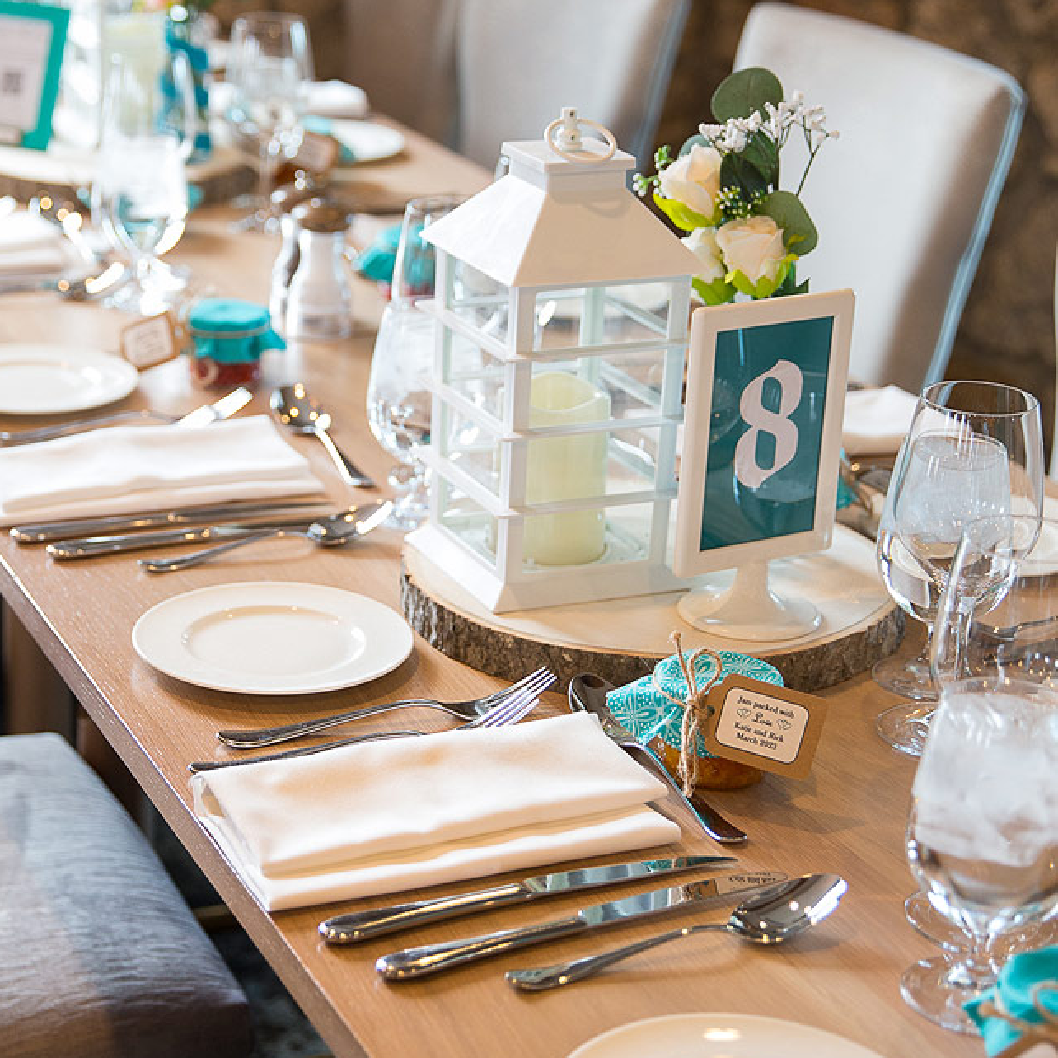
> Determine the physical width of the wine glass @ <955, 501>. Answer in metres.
0.08 m
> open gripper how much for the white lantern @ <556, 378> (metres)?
0.12 m
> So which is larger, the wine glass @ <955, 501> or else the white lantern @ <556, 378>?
The white lantern
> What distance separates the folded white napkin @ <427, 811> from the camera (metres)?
1.35 m
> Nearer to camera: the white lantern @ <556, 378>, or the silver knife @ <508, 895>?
The silver knife
